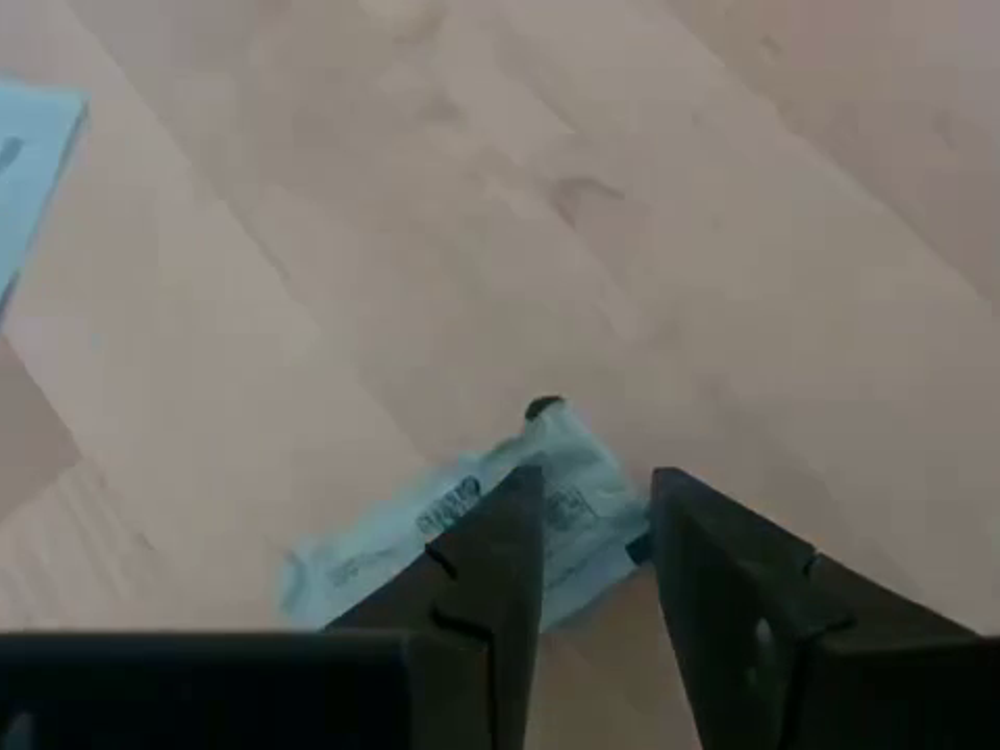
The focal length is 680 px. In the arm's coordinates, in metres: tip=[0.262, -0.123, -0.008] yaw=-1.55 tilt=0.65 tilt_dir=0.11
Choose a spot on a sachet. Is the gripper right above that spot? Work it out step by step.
Sachet: at (586, 501)
Where the gripper would land: (593, 495)
Offset right in the image ≈ -0.002 m
Offset up in the image ≈ -0.001 m
Image right, in the arm's axes = (cos(yaw), sin(yaw)) = (cos(-1.55), sin(-1.55)) = (0.021, -1.000)
Image up, in the arm's axes = (-sin(yaw), cos(yaw)) = (1.000, 0.021)
Move = offset right * image right + offset up * image up = -0.002 * (0.021, -1.000) + (-0.001) * (1.000, 0.021) = (-0.001, 0.002) m
Target = tip + move = (0.262, -0.123) + (-0.001, 0.002) = (0.261, -0.121) m
Distance to move = sqrt((-0.001)^2 + 0.002^2) = 0.002 m
Lined up (within 0.02 m)? 0.002 < 0.02, so yes
